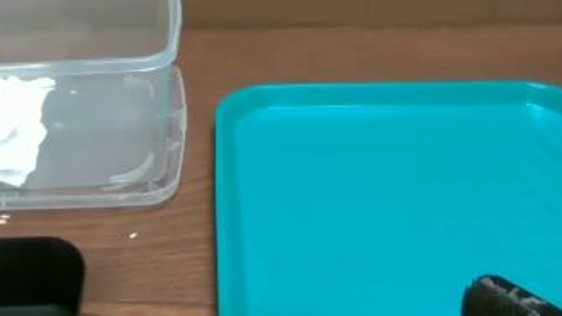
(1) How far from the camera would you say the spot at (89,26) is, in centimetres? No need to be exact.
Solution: 46 centimetres
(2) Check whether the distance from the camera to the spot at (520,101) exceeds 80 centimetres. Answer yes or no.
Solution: no
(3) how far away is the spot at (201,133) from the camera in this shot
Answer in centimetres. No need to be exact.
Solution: 43 centimetres
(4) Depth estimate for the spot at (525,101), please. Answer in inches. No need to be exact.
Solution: 19 inches
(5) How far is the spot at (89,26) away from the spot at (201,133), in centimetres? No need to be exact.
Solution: 14 centimetres
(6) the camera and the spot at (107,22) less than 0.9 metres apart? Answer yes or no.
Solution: yes
